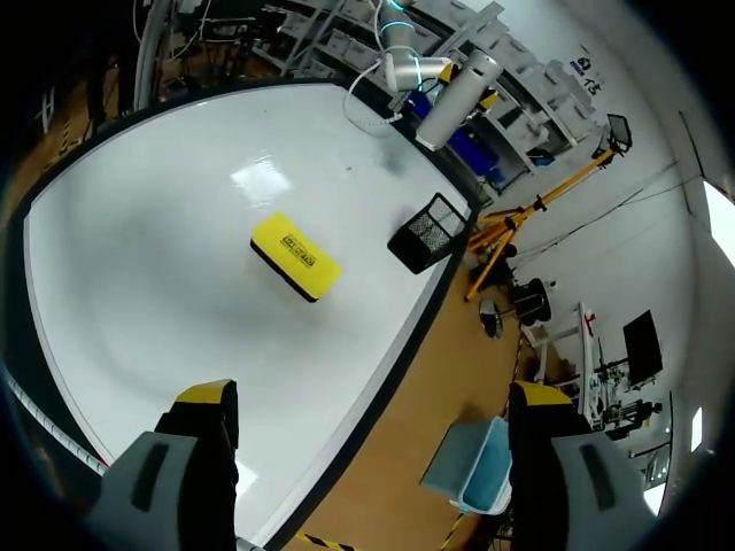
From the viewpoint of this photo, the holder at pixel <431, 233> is 34 cm away.
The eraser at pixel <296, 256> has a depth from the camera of 26 cm.
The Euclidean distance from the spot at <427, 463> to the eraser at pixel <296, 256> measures 137 cm.
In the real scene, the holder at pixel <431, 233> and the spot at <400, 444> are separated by 114 cm, point to point.
